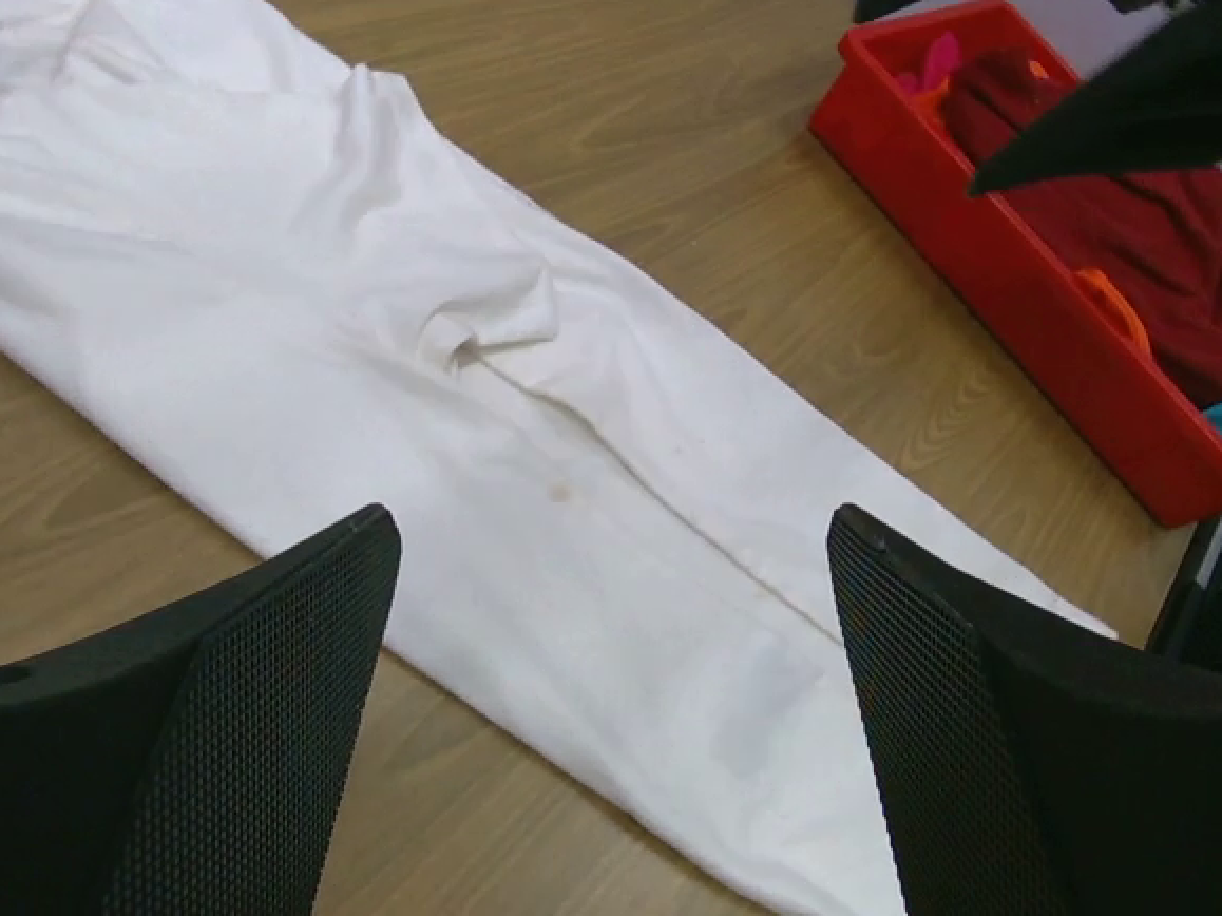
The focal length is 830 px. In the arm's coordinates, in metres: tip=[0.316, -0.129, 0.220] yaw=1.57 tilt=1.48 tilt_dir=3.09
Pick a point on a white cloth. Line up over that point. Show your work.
White cloth: at (226, 235)
Where the gripper would land: (395, 753)
Gap right in the picture ≈ -0.111 m
Gap up in the picture ≈ 0.207 m
Picture right, in the arm's axes = (cos(yaw), sin(yaw)) = (cos(1.57), sin(1.57)) = (0.001, 1.000)
Picture up, in the arm's axes = (-sin(yaw), cos(yaw)) = (-1.000, 0.001)
Move = gap right · picture right + gap up · picture up = -0.111 · (0.001, 1.000) + 0.207 · (-1.000, 0.001) = (-0.207, -0.111) m
Goal = tip + move = (0.316, -0.129) + (-0.207, -0.111) = (0.109, -0.240) m
Length of the move = √((-0.207)² + (-0.111)²) = 0.235 m
Lined up to begin with (within 0.02 m)? 0.235 ≥ 0.02, so no
